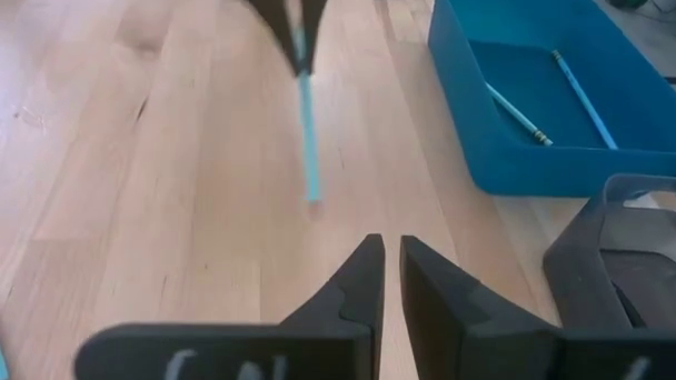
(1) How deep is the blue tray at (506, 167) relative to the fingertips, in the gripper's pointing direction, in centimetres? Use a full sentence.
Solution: The forward distance from the fingertips along the tool axis to the blue tray at (506, 167) is 16.9 cm.
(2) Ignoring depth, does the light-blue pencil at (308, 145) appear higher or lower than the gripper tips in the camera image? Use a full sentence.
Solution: The light-blue pencil at (308, 145) is higher in the camera image.
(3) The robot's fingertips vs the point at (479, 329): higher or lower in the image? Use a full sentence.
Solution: In the image, the robot's fingertips appear higher than the point at (479, 329).
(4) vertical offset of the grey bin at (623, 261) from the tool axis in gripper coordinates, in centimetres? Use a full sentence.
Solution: For the arm to point straight at the grey bin at (623, 261), its up/down shift in gripper coordinates is 8.8 cm down.
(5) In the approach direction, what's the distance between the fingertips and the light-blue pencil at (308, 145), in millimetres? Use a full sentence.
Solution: Looking down the gripper's axis, the fingertips are behind the light-blue pencil at (308, 145) by 203 mm.
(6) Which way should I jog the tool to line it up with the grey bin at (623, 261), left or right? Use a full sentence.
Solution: To grasp the grey bin at (623, 261), the jaws have to slide right.
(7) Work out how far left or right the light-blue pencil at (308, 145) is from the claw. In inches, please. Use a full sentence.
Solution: Taken left-right from the claw, the light-blue pencil at (308, 145) is located 2.0 in left.
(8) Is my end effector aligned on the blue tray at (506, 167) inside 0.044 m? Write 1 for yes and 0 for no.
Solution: 0
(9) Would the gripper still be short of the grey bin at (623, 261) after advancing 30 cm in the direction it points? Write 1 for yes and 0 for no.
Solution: 0
